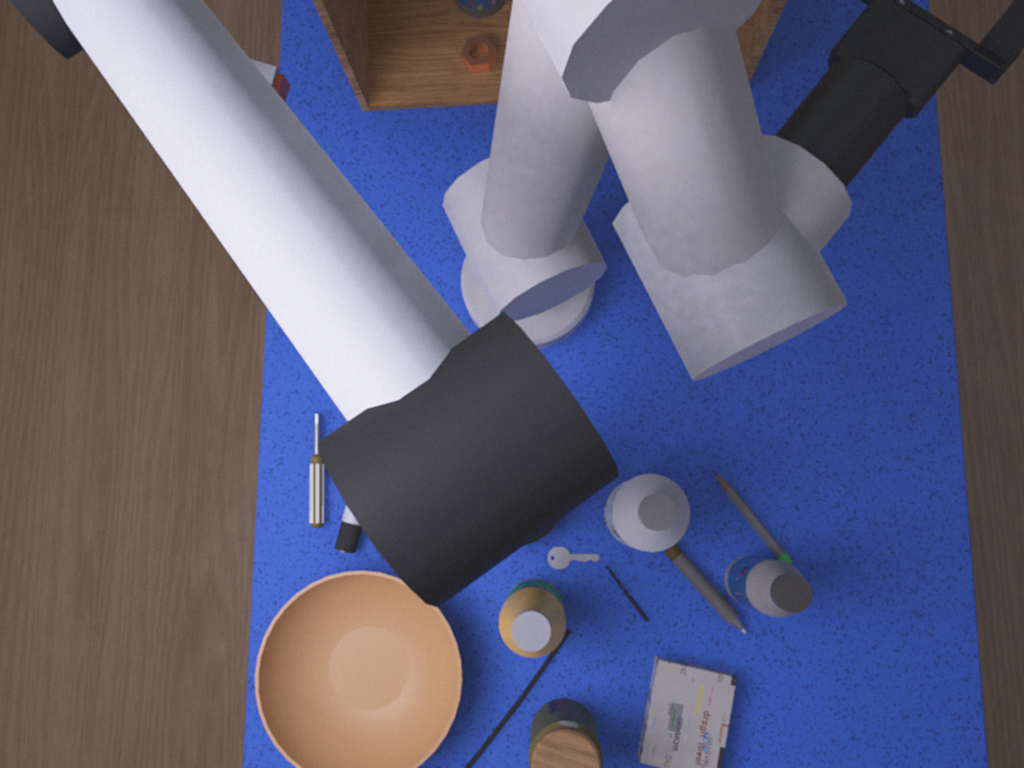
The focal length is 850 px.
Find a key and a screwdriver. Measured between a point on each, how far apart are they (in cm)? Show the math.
Key: at (566, 557), depth ≈ 82.7 cm
Screwdriver: at (316, 479), depth ≈ 83.8 cm
Gap in the image plane ≈ 25.7 cm
Depth gap = 83.8 - 82.7 = 1.1 cm
Total distance = sqrt(gap in the image plane^2 + depth gap^2) = sqrt(25.7^2 + 1.1^2) = 25.7 cm
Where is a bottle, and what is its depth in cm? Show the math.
Location: (647, 513)
Opposite edges: (611, 532), (684, 496)
Span in the image = sqrt((684 - 611)^2 + (532 - 496)^2) = 81 px
Physical span ≈ 6.9 cm
Depth = focal length * physical span / span in the image = 850 * 6.9 / 81 = 72.4 cm
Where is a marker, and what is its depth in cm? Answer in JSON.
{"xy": [704, 587], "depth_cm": 80.7}
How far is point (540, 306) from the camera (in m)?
0.732
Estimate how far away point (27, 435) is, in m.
1.516
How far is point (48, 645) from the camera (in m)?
1.457
